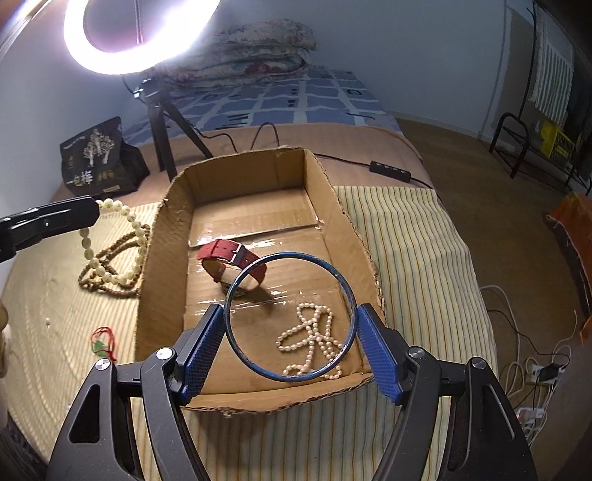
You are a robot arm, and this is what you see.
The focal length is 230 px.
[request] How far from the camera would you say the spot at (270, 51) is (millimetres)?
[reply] 745
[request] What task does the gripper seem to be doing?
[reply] Moving jewelry into or out of a box
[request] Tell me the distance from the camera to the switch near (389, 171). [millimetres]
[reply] 333
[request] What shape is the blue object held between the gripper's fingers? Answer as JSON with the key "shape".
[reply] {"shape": "ring"}
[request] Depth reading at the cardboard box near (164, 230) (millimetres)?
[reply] 210
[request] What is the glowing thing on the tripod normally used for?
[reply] Lighting photos or videos
